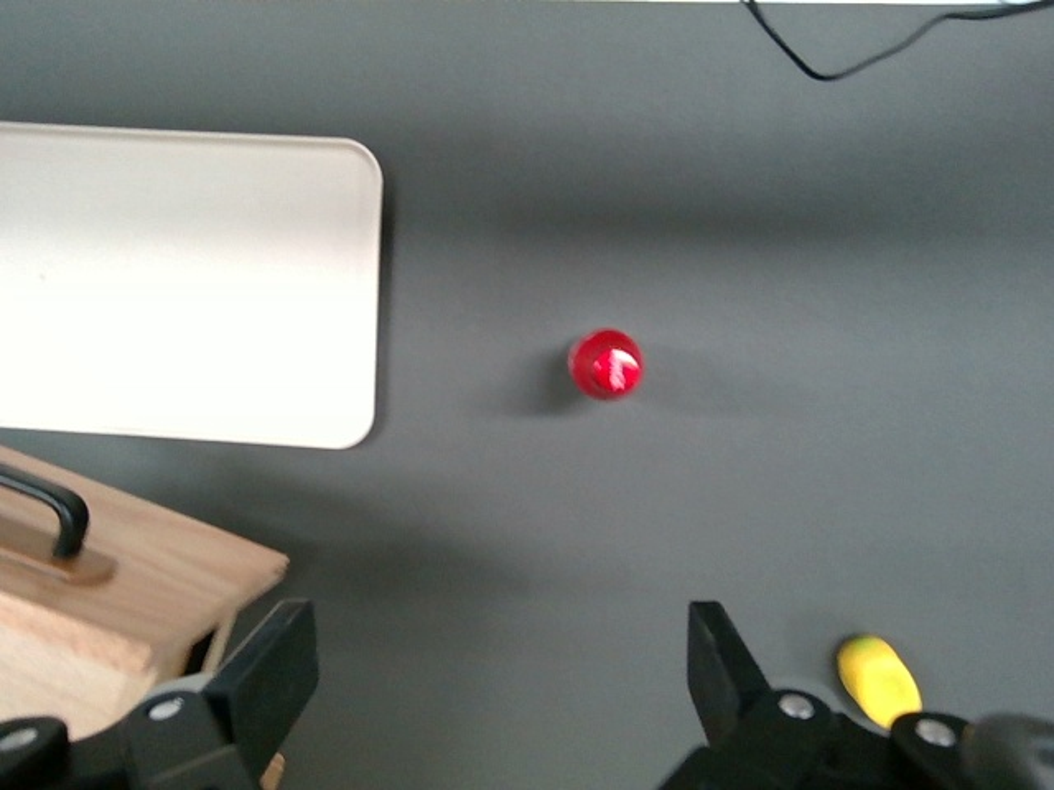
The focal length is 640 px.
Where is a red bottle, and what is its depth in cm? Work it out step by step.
Position in the image: (605, 362)
Endpoints: (606, 329), (606, 399)
Apparent size = 399 - 329 = 70 px
Physical size ≈ 4.8 cm
Distance = focal length × physical size / apparent size = 640 × 4.8 / 70 = 43.9 cm
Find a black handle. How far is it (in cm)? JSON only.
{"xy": [71, 509], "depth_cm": 31.6}
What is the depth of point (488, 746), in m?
0.598
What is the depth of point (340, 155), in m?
0.558
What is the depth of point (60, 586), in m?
0.299
